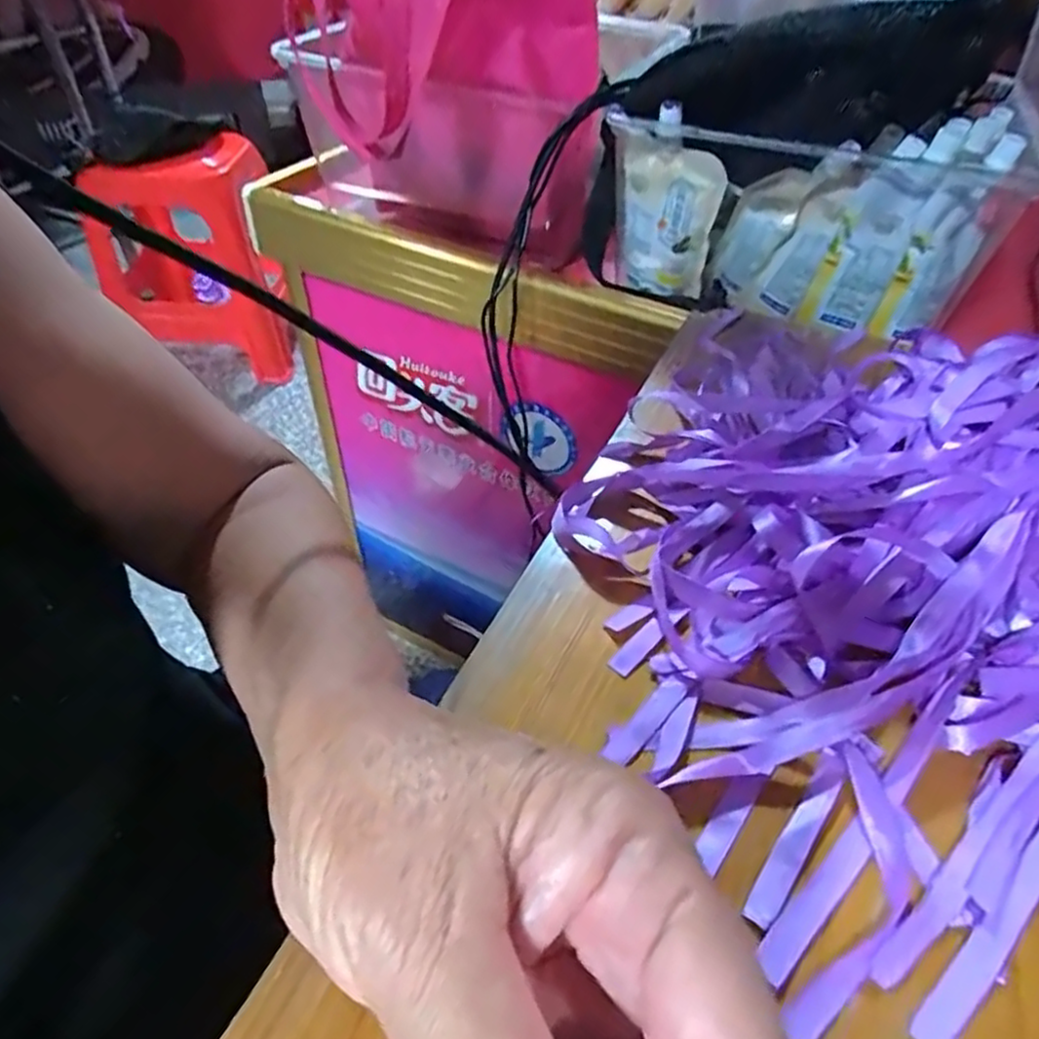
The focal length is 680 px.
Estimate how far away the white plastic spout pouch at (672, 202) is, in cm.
52.9
